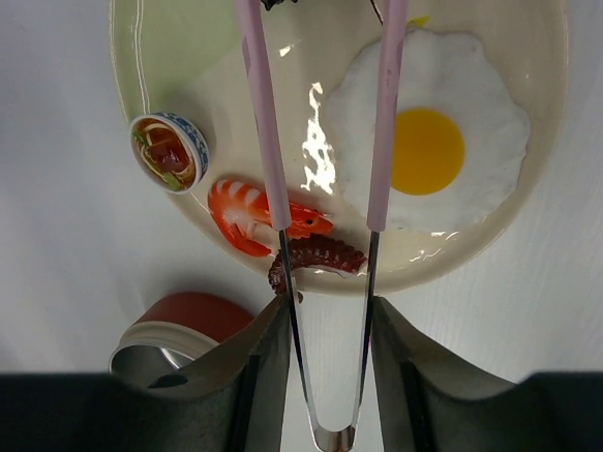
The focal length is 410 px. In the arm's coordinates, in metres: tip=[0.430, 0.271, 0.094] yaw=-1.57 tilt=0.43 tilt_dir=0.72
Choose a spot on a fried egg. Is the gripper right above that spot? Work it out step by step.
Fried egg: at (460, 139)
Where the gripper would land: (377, 211)
Gap right in the image ≈ 0.037 m
Gap up in the image ≈ 0.046 m
Image right, in the arm's axes = (cos(yaw), sin(yaw)) = (cos(-1.57), sin(-1.57)) = (0.001, -1.000)
Image up, in the arm's axes = (-sin(yaw), cos(yaw)) = (1.000, 0.001)
Move = gap right · image right + gap up · image up = 0.037 · (0.001, -1.000) + 0.046 · (1.000, 0.001) = (0.046, -0.037) m
New position = tip + move = (0.430, 0.271) + (0.046, -0.037) = (0.476, 0.234) m
Length of the move = √(0.046² + (-0.037)²) = 0.059 m
Lined up (within 0.02 m)? 0.059 ≥ 0.02, so no
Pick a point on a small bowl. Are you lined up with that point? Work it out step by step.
Small bowl: at (189, 134)
Where the gripper would land: (377, 211)
Gap right in the image ≈ -0.087 m
Gap up in the image ≈ 0.043 m
Image right, in the arm's axes = (cos(yaw), sin(yaw)) = (cos(-1.57), sin(-1.57)) = (0.001, -1.000)
Image up, in the arm's axes = (-sin(yaw), cos(yaw)) = (1.000, 0.001)
Move = gap right · image right + gap up · image up = -0.087 · (0.001, -1.000) + 0.043 · (1.000, 0.001) = (0.043, 0.087) m
New position = tip + move = (0.430, 0.271) + (0.043, 0.087) = (0.473, 0.358) m
Length of the move = √(0.043² + 0.087²) = 0.097 m
Lined up (within 0.02 m)? 0.097 ≥ 0.02, so no
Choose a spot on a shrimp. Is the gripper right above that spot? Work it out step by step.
Shrimp: at (238, 206)
Where the gripper would land: (377, 211)
Gap right in the image ≈ -0.071 m
Gap up in the image ≈ 0.004 m
Image right, in the arm's axes = (cos(yaw), sin(yaw)) = (cos(-1.57), sin(-1.57)) = (0.001, -1.000)
Image up, in the arm's axes = (-sin(yaw), cos(yaw)) = (1.000, 0.001)
Move = gap right · image right + gap up · image up = -0.071 · (0.001, -1.000) + 0.004 · (1.000, 0.001) = (0.004, 0.071) m
New position = tip + move = (0.430, 0.271) + (0.004, 0.071) = (0.434, 0.342) m
Length of the move = √(0.004² + 0.071²) = 0.071 m
Lined up (within 0.02 m)? 0.071 ≥ 0.02, so no
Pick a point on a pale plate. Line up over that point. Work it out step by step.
Pale plate: at (178, 62)
Where the gripper would land: (377, 211)
Gap right in the image ≈ -0.099 m
Gap up in the image ≈ 0.073 m
Image right, in the arm's axes = (cos(yaw), sin(yaw)) = (cos(-1.57), sin(-1.57)) = (0.001, -1.000)
Image up, in the arm's axes = (-sin(yaw), cos(yaw)) = (1.000, 0.001)
Move = gap right · image right + gap up · image up = -0.099 · (0.001, -1.000) + 0.073 · (1.000, 0.001) = (0.073, 0.099) m
New position = tip + move = (0.430, 0.271) + (0.073, 0.099) = (0.503, 0.370) m
Length of the move = √(0.073² + 0.099²) = 0.123 m
Lined up already (within 0.02 m)? 0.123 ≥ 0.02, so no
